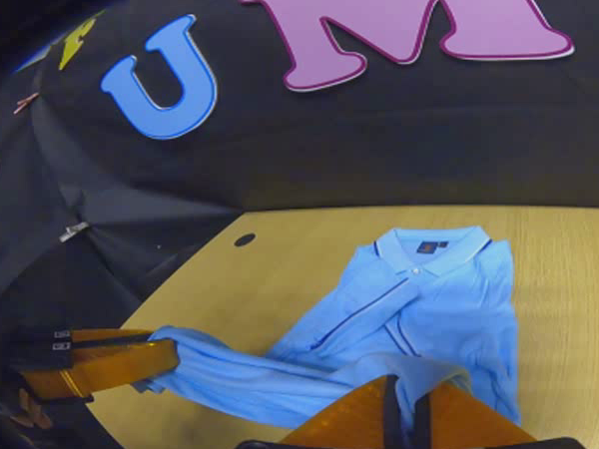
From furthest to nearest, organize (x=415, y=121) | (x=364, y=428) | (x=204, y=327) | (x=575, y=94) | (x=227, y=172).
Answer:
1. (x=227, y=172)
2. (x=204, y=327)
3. (x=415, y=121)
4. (x=575, y=94)
5. (x=364, y=428)

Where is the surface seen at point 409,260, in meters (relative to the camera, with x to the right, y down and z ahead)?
(0.159, 0.060, 0.439)

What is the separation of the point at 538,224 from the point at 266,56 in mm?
527

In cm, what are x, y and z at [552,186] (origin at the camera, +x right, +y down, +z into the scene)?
(38.7, -8.2, 38.2)

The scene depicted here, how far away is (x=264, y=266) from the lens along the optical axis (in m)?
0.611

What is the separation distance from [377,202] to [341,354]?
0.355 meters

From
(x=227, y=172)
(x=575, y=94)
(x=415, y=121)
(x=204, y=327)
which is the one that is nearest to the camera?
(x=575, y=94)

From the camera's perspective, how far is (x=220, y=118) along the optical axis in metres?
0.580

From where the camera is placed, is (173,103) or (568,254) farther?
(173,103)

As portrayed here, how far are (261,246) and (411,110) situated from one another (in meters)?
0.433

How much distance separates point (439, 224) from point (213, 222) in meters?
0.588

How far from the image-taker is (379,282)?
0.427m

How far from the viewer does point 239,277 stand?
62.0cm

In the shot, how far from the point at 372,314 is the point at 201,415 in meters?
0.295

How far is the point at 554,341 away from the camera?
23.5cm

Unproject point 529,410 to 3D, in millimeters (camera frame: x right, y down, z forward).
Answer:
(200, 201, 191)

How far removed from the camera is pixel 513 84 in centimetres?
29.7

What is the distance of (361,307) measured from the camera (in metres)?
0.398

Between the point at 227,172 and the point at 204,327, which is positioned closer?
the point at 204,327

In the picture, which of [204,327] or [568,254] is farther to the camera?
[204,327]

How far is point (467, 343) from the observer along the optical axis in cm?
28.3

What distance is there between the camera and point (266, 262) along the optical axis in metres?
0.622

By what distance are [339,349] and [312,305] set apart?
11.6cm
